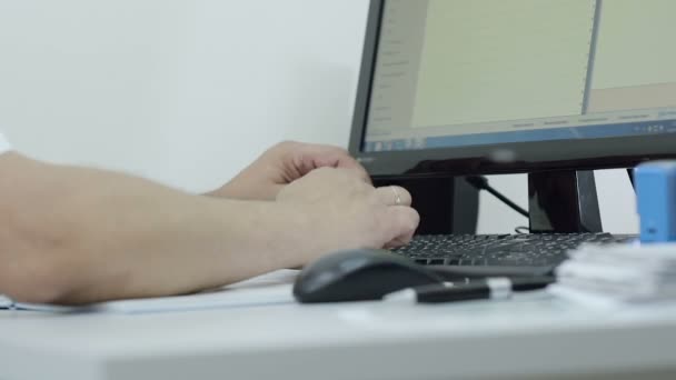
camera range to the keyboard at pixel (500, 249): 144 cm
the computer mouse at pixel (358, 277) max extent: 12 cm
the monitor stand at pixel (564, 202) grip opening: 9 cm
